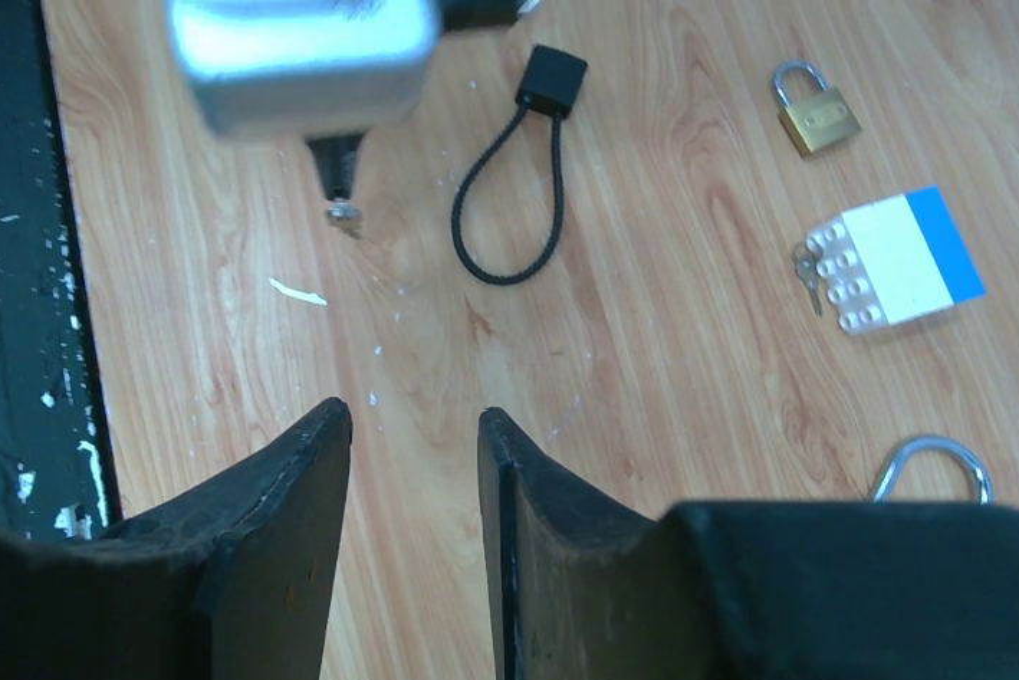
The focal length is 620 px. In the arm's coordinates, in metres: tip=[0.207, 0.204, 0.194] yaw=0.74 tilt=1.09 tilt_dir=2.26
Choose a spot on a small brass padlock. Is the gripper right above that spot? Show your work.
Small brass padlock: at (817, 118)
Where the gripper would land: (399, 446)
Offset right in the picture ≈ 0.242 m
Offset up in the picture ≈ 0.188 m
Picture right, in the arm's axes = (cos(yaw), sin(yaw)) = (cos(0.74), sin(0.74)) = (0.738, 0.674)
Picture up, in the arm's axes = (-sin(yaw), cos(yaw)) = (-0.674, 0.738)
Move = offset right * picture right + offset up * picture up = 0.242 * (0.738, 0.674) + 0.188 * (-0.674, 0.738) = (0.052, 0.302) m
Target = tip + move = (0.207, 0.204) + (0.052, 0.302) = (0.259, 0.506) m
Distance to move = sqrt(0.052^2 + 0.302^2) = 0.306 m
Lined up (within 0.02 m)? 0.306 >= 0.02, so no
